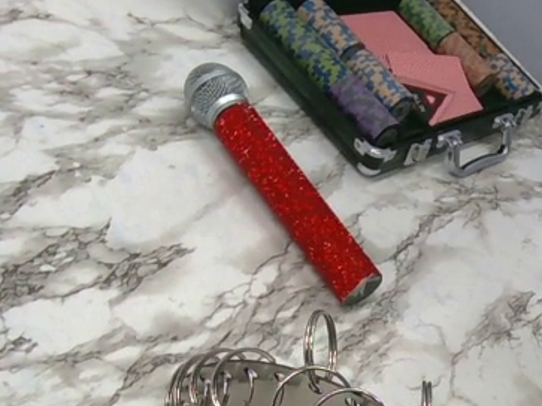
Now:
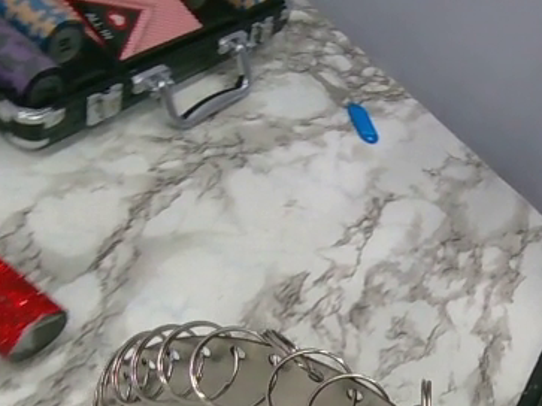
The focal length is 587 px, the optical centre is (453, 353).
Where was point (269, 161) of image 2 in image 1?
[514, 208]
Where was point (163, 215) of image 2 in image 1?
[439, 232]
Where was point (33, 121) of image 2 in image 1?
[378, 156]
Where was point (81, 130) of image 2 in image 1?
[398, 167]
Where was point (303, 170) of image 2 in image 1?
[538, 219]
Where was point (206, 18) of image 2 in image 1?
[486, 103]
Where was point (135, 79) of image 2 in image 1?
[439, 137]
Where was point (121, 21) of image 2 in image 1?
[432, 100]
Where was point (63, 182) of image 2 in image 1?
[381, 200]
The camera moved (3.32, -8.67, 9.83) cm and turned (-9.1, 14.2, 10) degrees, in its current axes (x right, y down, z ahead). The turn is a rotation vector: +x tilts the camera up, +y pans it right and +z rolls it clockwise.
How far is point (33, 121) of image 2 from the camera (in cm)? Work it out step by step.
Same point in image 1: (378, 156)
Lens distortion: too large to triangulate
Depth by eye: about 35.5 cm
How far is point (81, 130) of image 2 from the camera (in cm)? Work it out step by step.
Same point in image 1: (398, 167)
Lens distortion: too large to triangulate
Depth by eye: about 40.6 cm
